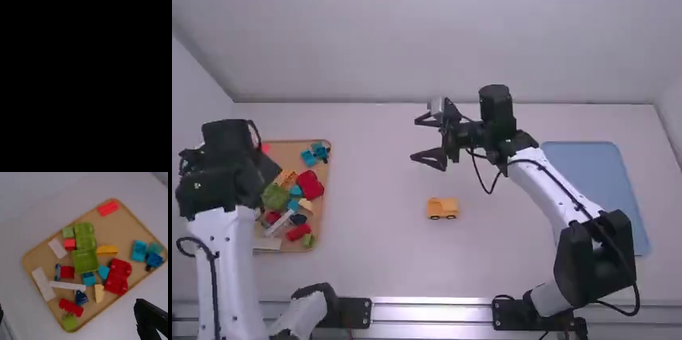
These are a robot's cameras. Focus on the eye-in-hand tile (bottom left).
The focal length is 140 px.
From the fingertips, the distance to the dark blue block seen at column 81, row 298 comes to 27.5 cm.
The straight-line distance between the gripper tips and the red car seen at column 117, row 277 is 31.2 cm.
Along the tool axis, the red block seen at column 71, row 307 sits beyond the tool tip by 19.1 cm.
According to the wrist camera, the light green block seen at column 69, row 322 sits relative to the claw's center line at 23.1 cm down.
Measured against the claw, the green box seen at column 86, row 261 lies right.
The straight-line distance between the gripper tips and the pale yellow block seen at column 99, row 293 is 28.6 cm.
